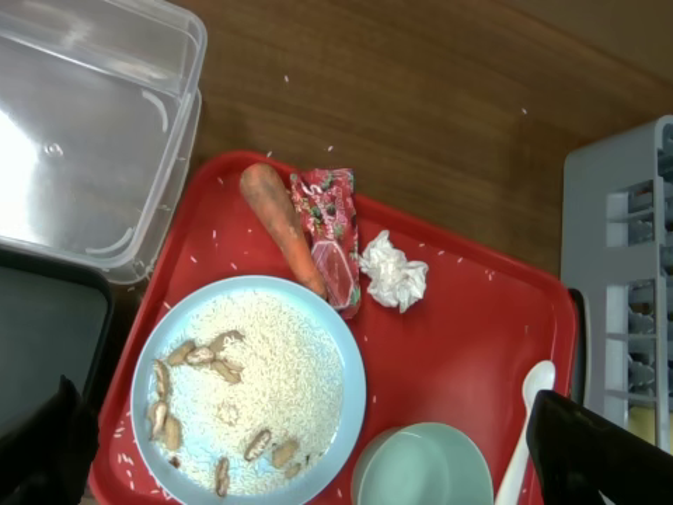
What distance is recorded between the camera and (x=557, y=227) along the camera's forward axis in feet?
1.682

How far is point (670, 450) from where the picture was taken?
405 mm

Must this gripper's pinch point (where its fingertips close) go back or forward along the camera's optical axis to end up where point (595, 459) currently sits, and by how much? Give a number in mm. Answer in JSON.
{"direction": "back", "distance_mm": 20}

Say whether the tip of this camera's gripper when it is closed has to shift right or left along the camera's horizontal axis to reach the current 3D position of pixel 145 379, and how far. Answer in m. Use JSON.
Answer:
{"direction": "left", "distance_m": 0.138}

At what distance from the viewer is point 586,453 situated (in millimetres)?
78

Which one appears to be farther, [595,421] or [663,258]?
[663,258]

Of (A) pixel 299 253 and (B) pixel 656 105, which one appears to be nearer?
(A) pixel 299 253

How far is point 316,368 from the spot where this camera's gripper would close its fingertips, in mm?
296

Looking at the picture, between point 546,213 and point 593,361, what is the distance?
16.1 centimetres

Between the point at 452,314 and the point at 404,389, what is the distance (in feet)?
0.283

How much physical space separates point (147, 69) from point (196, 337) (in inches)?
8.90

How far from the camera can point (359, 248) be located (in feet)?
1.386

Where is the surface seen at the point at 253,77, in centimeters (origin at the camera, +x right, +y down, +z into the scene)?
(-7.9, -16.3, 42.2)

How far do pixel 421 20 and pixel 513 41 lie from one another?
122 millimetres

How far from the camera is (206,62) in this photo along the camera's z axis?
1.341 feet

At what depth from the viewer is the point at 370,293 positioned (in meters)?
0.388

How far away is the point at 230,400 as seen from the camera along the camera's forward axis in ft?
1.158

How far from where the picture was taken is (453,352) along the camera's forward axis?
43.8 cm

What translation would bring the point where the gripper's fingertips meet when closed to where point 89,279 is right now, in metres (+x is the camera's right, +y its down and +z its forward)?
(-0.175, -0.014, 0.228)

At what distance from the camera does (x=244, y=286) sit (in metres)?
0.372

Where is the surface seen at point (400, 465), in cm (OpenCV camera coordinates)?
(5.5, 18.4, 39.6)

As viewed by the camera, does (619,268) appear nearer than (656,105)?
Yes

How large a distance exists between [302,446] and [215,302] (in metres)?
0.137

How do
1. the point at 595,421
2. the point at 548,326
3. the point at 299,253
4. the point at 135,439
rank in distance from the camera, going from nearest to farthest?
the point at 595,421 → the point at 135,439 → the point at 299,253 → the point at 548,326

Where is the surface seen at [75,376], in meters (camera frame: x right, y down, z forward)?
(-0.193, 0.091, 0.322)

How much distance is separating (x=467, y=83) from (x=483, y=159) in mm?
88

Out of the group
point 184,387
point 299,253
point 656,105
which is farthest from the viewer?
point 656,105
